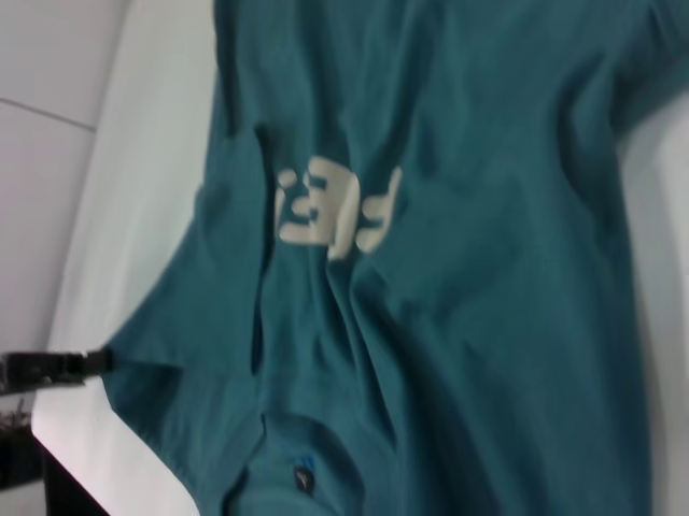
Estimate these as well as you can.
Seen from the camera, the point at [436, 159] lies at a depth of 13.4 in.
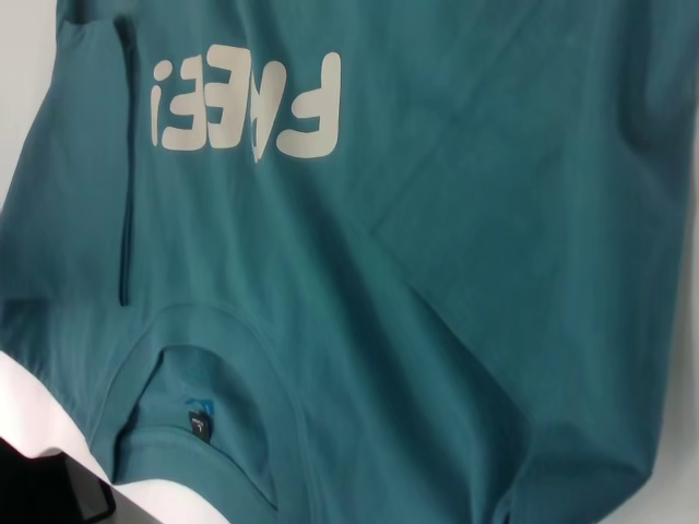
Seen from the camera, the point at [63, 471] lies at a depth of 31.0 in.
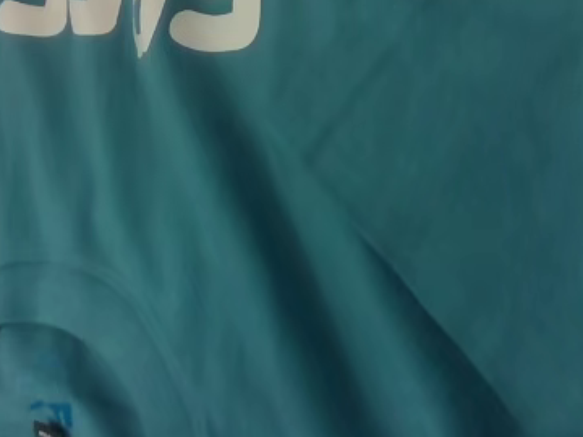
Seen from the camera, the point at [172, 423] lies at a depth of 12.2 in.
